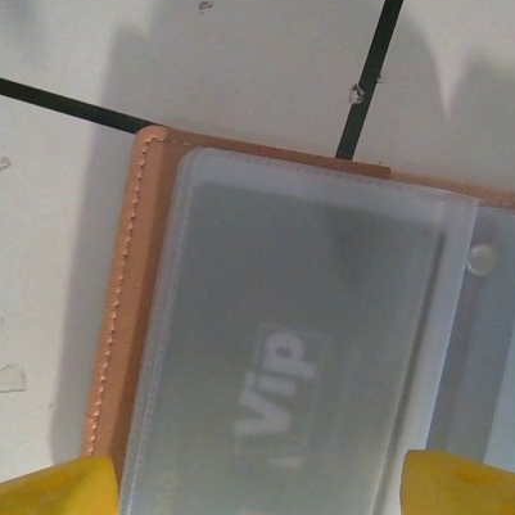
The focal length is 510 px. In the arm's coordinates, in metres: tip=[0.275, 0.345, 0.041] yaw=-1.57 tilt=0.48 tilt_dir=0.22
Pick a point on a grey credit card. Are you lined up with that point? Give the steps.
Grey credit card: at (284, 392)
Spot straight below the gripper: (266, 449)
Offset right in the image ~ 0.005 m
Offset up in the image ~ 0.013 m
Image right, in the arm's axes = (cos(yaw), sin(yaw)) = (cos(-1.57), sin(-1.57)) = (0.001, -1.000)
Image up, in the arm's axes = (-sin(yaw), cos(yaw)) = (1.000, 0.001)
Move = offset right * image right + offset up * image up = 0.005 * (0.001, -1.000) + 0.013 * (1.000, 0.001) = (0.013, -0.005) m
New position = tip + move = (0.275, 0.345) + (0.013, -0.005) = (0.288, 0.340) m
Length of the move = sqrt(0.013**2 + (-0.005)**2) = 0.014 m
Lined up (within 0.02 m)? 0.014 < 0.02, so yes
